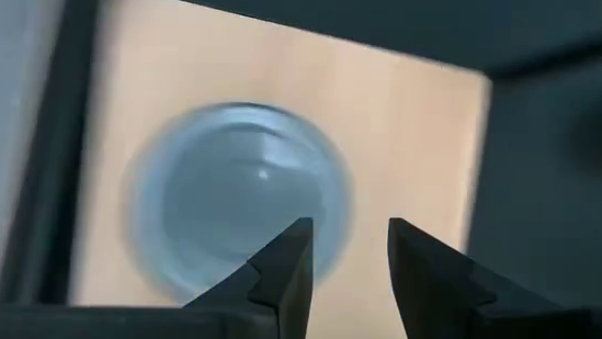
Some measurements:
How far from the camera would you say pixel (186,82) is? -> 16.6 centimetres
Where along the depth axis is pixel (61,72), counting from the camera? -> 18.1 centimetres
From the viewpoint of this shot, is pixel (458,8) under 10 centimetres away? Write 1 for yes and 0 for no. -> 0
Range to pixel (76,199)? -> 18.7 centimetres
